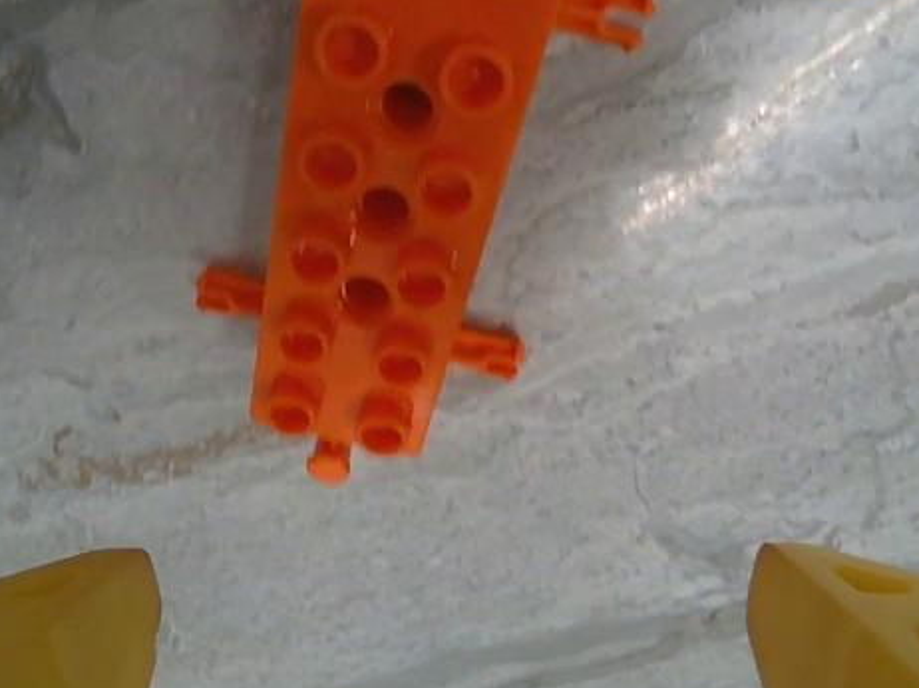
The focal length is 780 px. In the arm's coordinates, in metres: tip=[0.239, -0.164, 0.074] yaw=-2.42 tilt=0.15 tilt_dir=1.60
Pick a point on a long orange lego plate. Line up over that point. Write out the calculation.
Long orange lego plate: at (400, 160)
Where the gripper would land: (481, 315)
Error right in the picture ≈ -0.011 m
Error up in the picture ≈ 0.038 m
Picture right, in the arm's axes = (cos(yaw), sin(yaw)) = (cos(-2.42), sin(-2.42)) = (-0.751, -0.661)
Picture up, in the arm's axes = (-sin(yaw), cos(yaw)) = (0.661, -0.751)
Move = error right × picture right + error up × picture up = -0.011 × (-0.751, -0.661) + 0.038 × (0.661, -0.751) = (0.033, -0.021) m
Goal = tip + move = (0.239, -0.164) + (0.033, -0.021) = (0.272, -0.185) m
Distance to move = √(0.033² + (-0.021)²) = 0.039 m
Lined up before moving (within 0.02 m)? 0.039 ≥ 0.02, so no
